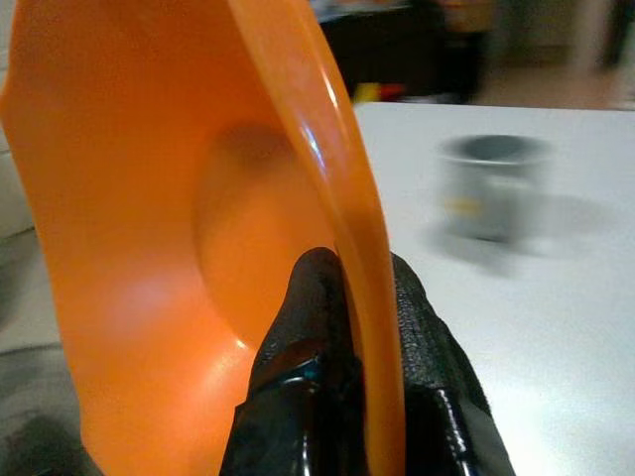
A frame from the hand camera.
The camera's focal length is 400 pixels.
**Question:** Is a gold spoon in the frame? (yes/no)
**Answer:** No

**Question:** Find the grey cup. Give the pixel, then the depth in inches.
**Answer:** (x=491, y=182), 14.4 inches

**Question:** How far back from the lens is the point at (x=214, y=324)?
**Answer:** 6.7 inches

